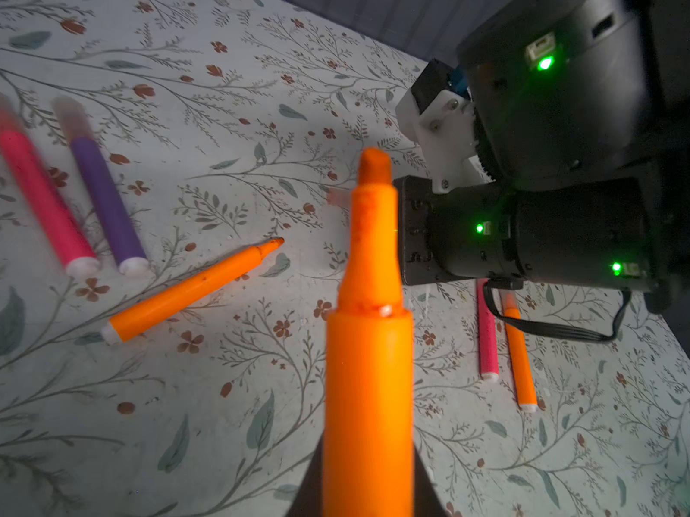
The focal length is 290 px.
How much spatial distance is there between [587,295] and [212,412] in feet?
1.66

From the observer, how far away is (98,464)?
15.3 cm

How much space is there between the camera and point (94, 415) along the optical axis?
160 millimetres

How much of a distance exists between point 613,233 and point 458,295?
0.20 meters

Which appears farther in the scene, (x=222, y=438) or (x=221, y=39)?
(x=221, y=39)

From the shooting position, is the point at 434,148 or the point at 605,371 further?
the point at 605,371

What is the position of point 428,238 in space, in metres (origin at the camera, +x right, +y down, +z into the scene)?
(0.056, -0.012, 0.191)

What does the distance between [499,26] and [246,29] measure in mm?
366

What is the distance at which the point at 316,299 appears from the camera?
23.9 cm

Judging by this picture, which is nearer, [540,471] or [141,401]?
[141,401]

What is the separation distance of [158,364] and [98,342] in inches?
1.30

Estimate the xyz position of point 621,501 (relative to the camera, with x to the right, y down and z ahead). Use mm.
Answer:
(276, 227, 272)

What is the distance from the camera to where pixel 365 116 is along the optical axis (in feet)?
1.26

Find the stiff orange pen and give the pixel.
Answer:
(370, 358)

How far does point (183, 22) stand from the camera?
1.046 ft

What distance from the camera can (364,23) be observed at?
51.3 cm

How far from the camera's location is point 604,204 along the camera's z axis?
4.40 inches

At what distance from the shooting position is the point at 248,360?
0.20 metres
